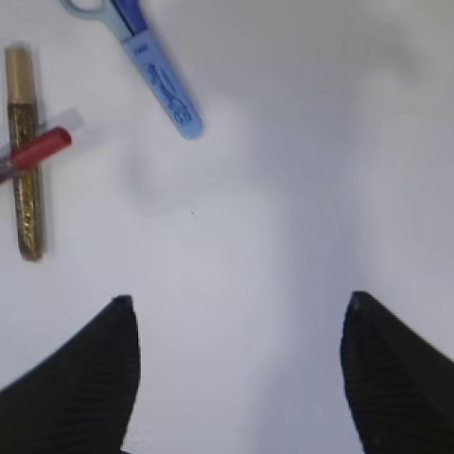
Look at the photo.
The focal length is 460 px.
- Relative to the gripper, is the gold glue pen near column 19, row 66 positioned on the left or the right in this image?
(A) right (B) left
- B
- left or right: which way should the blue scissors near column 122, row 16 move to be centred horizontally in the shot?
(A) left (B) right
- B
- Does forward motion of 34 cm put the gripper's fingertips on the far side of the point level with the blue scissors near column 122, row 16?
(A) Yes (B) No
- A
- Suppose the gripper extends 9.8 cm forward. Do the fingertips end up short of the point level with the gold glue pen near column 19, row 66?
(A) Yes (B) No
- A
